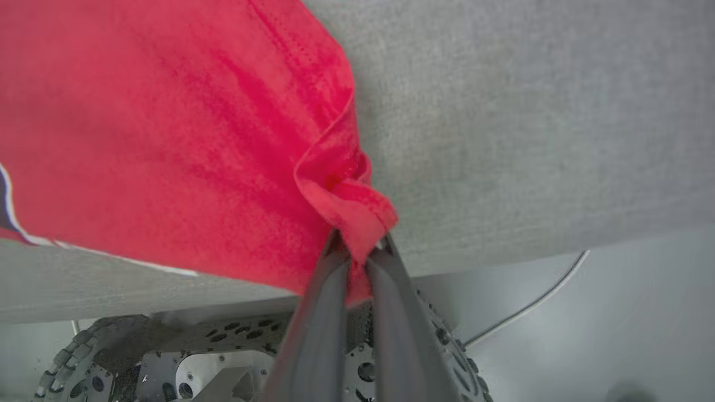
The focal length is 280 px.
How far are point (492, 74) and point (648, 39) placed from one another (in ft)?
0.210

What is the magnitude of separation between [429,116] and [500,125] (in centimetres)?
3.0

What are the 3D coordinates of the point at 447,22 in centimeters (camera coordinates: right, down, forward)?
(3.9, -7.5, 11.4)

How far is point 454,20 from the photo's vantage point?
11.4 centimetres

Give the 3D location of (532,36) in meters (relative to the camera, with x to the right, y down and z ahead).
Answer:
(0.073, -0.067, 0.110)

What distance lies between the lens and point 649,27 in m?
0.103

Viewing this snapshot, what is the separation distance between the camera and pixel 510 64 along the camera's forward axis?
0.113 m

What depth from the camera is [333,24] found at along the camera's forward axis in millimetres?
117

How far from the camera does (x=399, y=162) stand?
4.90 inches

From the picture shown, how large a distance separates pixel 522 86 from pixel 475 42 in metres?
0.027

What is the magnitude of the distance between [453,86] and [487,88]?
0.047ft

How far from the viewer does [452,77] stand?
11.7cm

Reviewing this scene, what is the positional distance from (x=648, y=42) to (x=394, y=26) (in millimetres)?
104

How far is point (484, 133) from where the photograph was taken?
117mm

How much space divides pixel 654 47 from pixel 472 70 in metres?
0.074

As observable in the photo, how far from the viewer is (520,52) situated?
11.2 centimetres

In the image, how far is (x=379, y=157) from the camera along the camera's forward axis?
124 millimetres

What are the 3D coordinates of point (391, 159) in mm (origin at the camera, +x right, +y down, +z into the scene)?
(16, -18, 125)
